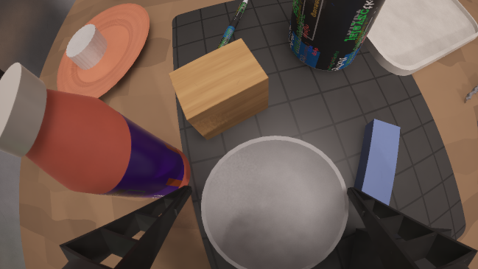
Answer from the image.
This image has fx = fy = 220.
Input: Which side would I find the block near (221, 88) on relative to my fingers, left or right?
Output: Easy: left.
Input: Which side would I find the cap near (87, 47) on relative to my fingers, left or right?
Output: Easy: left.
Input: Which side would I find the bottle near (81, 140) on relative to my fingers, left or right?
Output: Easy: left.
